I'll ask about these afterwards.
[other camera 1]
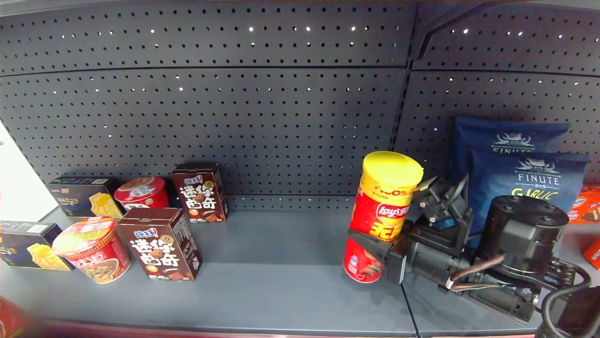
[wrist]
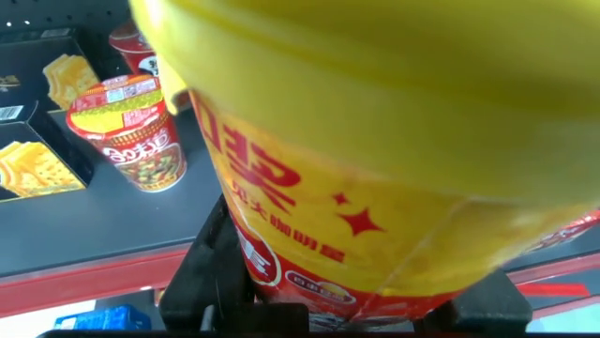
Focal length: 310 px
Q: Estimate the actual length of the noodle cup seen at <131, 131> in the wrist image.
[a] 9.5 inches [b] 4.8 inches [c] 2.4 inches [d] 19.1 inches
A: b
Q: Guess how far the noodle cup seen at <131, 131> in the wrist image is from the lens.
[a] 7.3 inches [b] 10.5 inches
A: b
